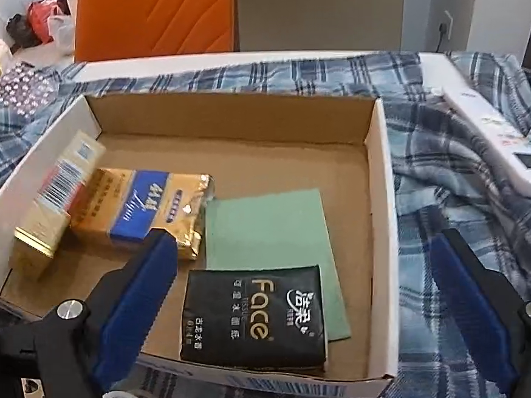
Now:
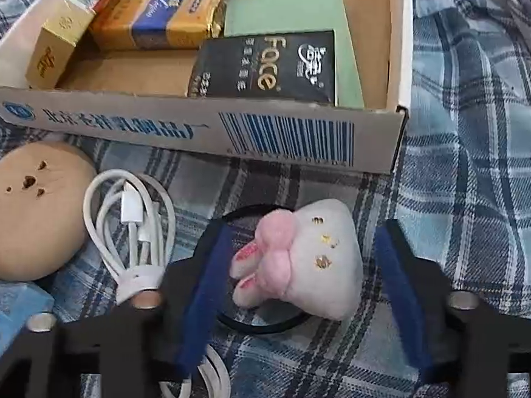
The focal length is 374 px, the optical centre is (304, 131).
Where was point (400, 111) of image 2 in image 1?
[387, 379]
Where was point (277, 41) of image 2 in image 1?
[265, 284]
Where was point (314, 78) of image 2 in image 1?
[304, 326]
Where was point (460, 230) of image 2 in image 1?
out of view
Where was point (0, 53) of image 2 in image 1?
out of view
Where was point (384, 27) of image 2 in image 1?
[366, 233]
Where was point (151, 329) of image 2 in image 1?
on the gripper
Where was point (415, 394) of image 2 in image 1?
out of view
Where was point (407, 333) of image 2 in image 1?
on the gripper
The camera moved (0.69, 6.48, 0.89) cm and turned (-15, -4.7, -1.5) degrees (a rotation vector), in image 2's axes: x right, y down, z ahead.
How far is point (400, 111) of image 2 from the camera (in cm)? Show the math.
Same point in image 1: (387, 379)
Lens distortion: too large to triangulate
Depth by eye ~ 11.8 cm
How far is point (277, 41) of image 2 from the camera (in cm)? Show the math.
Same point in image 1: (265, 284)
Lens distortion: too large to triangulate
Depth by eye ~ 16.2 cm
